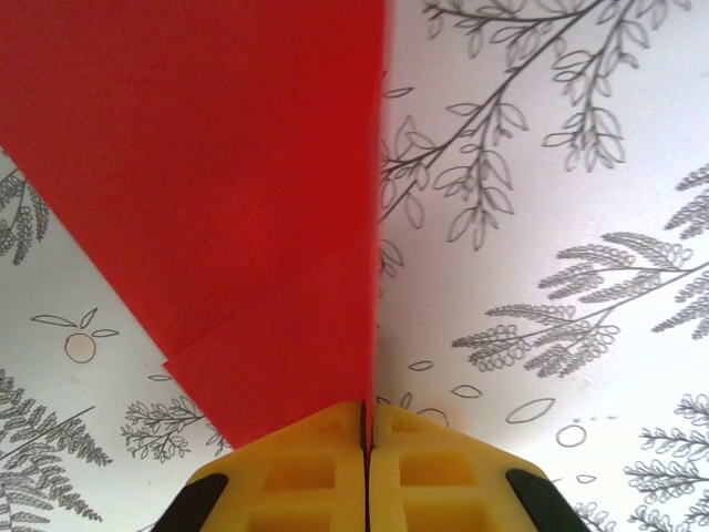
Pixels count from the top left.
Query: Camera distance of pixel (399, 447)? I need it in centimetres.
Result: Roughly 7.1 centimetres from the viewpoint.
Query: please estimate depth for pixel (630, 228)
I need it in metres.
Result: I'd say 0.087 metres.
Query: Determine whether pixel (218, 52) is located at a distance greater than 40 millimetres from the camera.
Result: yes
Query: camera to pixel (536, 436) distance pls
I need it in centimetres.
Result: 9.9 centimetres.
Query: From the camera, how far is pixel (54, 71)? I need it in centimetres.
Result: The depth is 9.0 centimetres.
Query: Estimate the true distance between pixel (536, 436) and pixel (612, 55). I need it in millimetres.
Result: That's roughly 81 millimetres.
